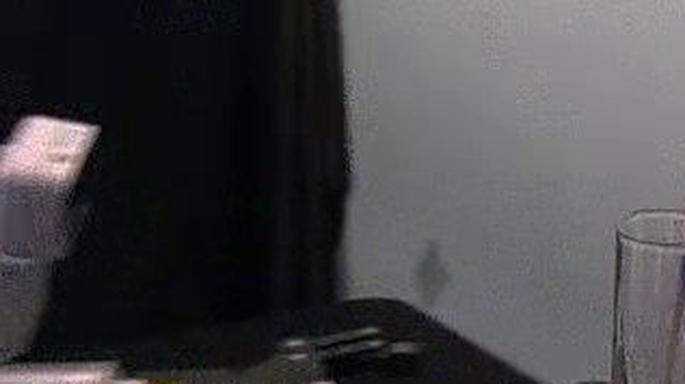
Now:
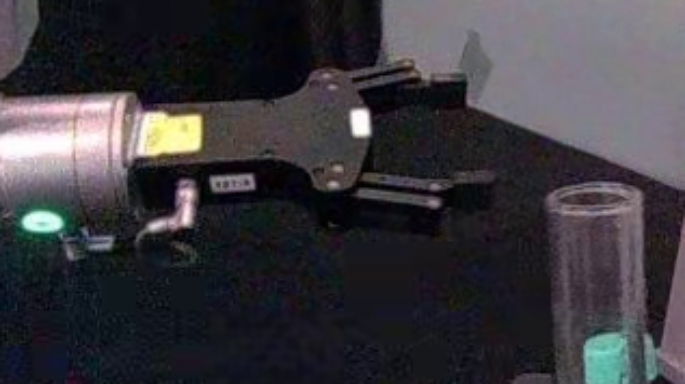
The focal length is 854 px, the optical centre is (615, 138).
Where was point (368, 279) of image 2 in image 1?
out of view
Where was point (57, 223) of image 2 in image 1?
out of view
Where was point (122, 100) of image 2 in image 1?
[103, 371]
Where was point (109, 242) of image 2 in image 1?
out of view
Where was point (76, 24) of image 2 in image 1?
hidden
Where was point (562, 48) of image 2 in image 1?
[517, 276]
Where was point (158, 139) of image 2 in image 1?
out of view
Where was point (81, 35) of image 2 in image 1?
hidden
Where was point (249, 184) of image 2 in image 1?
out of view
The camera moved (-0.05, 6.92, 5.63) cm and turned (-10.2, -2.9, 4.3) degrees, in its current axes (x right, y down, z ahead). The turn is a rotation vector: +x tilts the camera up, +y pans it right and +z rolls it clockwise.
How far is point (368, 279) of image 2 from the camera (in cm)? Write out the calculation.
Same point in image 1: out of view, so can't triangulate
Depth ≈ 53.4 cm
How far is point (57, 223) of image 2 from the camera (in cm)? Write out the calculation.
Same point in image 1: out of view, so can't triangulate
Depth ≈ 34.7 cm
